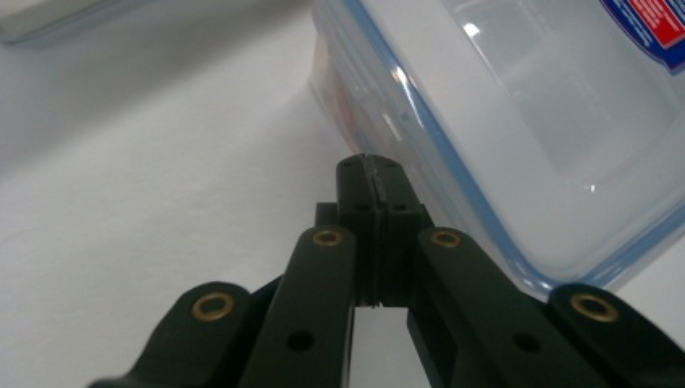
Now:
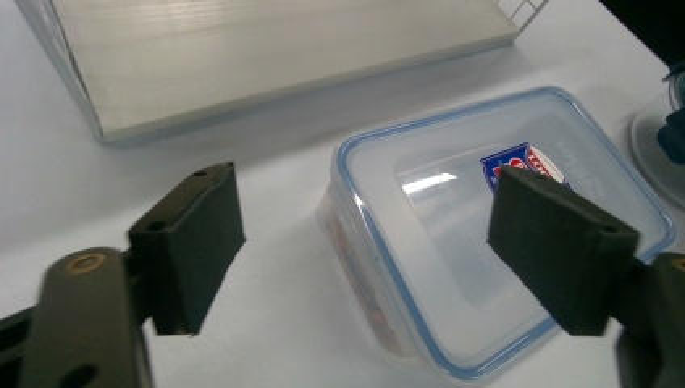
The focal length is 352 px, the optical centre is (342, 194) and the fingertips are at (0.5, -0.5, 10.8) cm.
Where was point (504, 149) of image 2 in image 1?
out of view
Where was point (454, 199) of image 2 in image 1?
[541, 22]
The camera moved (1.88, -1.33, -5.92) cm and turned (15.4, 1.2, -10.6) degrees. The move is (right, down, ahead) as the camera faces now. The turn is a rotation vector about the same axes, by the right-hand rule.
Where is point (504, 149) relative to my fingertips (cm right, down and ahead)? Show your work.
In image 1: out of view, so can't triangulate
Estimated depth: about 20.0 cm
Right of the camera = (x - centre x) * depth / focal length = (504 - 342) * 20.0 / 352 = 9.2 cm
Down from the camera = (y - centre y) * depth / focal length = (149 - 194) * 20.0 / 352 = -2.6 cm
From the fingertips = (right, down, depth) - fingertips = (9.2, -2.6, 20.0) - (0.5, -0.5, 10.8) = (8.7, -2.1, 9.2) cm
Would closing now pinch that exact spot? no
